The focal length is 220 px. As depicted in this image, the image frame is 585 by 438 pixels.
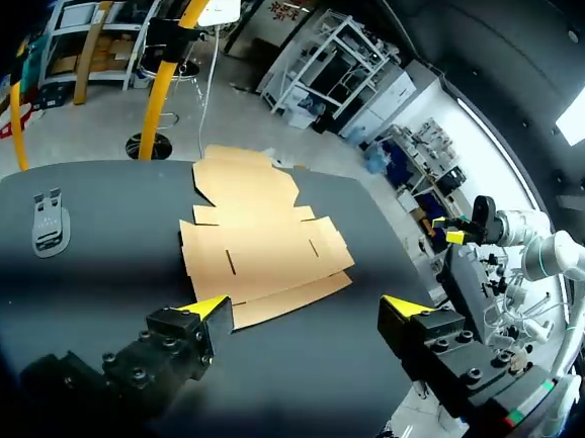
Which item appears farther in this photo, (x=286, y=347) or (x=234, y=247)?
(x=234, y=247)

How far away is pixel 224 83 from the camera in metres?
2.579

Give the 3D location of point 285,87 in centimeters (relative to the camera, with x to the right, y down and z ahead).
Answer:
(-11.9, -184.1, 259.1)

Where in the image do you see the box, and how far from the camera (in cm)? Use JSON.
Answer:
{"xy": [259, 238], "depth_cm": 38.5}

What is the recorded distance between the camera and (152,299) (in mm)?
221

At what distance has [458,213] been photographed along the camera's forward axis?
3499 mm

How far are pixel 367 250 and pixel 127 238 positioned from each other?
569mm

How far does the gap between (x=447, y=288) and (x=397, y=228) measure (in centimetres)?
195.6

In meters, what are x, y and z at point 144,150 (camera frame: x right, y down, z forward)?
(-0.374, -0.172, 0.422)

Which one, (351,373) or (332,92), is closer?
(351,373)

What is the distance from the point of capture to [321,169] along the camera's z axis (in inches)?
99.41

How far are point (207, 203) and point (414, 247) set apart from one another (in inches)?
91.73

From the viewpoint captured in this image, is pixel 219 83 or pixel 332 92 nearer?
pixel 219 83

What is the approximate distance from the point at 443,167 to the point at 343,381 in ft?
16.156

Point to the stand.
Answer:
(47, 223)

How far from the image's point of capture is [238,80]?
114.20 inches

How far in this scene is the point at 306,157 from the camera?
2483mm

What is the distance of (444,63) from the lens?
2834mm

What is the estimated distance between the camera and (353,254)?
528 millimetres
